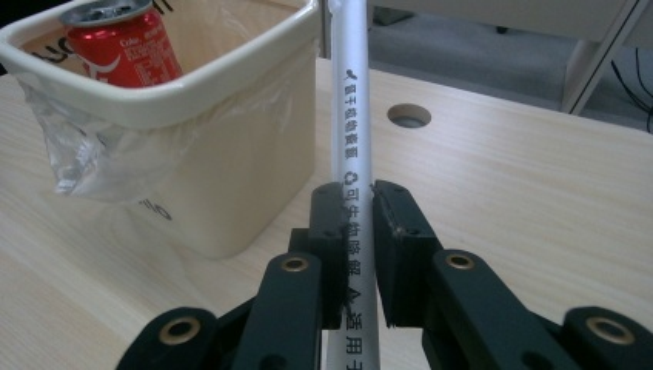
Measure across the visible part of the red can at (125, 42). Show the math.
Real span: about 5.3 cm
Edge pixels: (80, 58), (165, 30)
Span in the image = sqrt((165 - 80)^2 + (58 - 30)^2) = 89 px
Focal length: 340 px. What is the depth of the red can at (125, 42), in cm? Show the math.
Depth = focal length * real span / span in the image = 340 * 5.3 / 89 = 20.2 cm
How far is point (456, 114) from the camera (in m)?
0.38
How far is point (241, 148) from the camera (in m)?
0.21
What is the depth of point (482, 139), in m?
0.35
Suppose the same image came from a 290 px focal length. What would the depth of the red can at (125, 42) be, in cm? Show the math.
Depth = focal length * real span / span in the image = 290 * 5.3 / 89 = 17.3 cm
